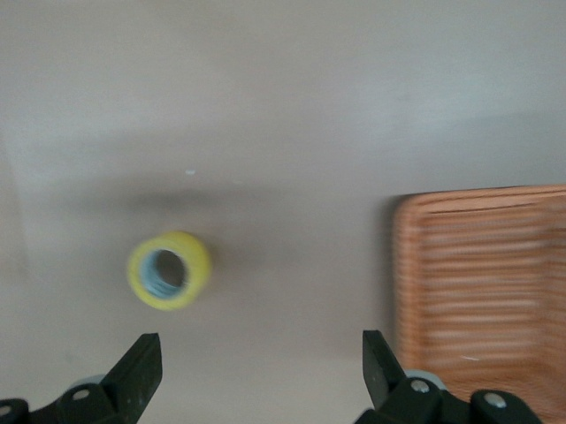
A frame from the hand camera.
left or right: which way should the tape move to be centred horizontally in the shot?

right

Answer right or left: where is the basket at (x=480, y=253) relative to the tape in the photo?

right

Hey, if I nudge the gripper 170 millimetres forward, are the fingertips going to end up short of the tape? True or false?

true

